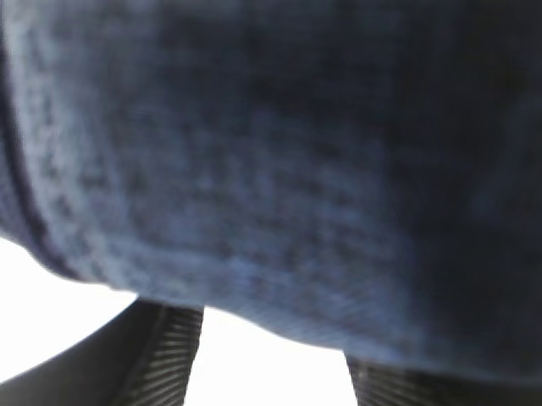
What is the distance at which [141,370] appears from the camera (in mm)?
66

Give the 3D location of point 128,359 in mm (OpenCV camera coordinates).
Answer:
(-23, 27, 67)

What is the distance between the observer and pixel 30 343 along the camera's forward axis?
24.2 centimetres

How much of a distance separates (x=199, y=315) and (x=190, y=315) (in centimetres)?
1.0

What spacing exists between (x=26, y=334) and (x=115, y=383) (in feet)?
0.75

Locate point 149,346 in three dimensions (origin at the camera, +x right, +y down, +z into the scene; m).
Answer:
(-0.021, 0.027, 0.072)

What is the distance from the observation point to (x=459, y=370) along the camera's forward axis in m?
0.06

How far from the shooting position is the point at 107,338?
0.07m

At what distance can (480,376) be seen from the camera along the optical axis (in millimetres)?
61

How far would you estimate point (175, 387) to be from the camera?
90 millimetres

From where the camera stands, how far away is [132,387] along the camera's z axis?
2.41 inches

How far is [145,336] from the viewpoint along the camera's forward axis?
7.5cm

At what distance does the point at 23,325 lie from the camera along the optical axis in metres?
0.25

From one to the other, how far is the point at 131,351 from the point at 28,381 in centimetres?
1.5

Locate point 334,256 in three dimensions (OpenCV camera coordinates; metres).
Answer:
(0.009, 0.010, 0.061)
